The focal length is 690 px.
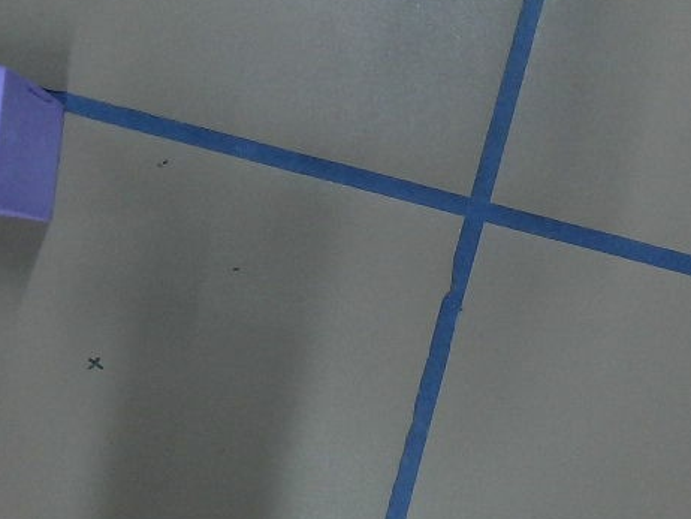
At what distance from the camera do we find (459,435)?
34.5cm

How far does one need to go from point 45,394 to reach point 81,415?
0.068 feet

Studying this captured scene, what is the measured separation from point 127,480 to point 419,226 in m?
0.19

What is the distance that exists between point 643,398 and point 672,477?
4.3cm

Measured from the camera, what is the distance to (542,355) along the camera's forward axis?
34.7 centimetres

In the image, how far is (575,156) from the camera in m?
0.35

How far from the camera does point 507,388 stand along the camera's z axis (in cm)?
34.6

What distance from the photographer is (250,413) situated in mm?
346

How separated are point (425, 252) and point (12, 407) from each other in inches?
8.72

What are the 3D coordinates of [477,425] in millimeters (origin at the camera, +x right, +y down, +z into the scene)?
(67, 84, 345)

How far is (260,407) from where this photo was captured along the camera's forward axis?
346 millimetres

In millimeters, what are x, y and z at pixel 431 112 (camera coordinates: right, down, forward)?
(44, -74, 353)

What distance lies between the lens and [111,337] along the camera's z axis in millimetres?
348

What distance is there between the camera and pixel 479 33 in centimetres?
35.5

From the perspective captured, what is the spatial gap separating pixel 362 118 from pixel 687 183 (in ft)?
0.55

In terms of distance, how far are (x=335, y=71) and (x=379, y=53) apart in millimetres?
24

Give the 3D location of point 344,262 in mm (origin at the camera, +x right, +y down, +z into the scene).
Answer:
(0, 2, 350)

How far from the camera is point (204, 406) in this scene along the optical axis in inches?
13.63
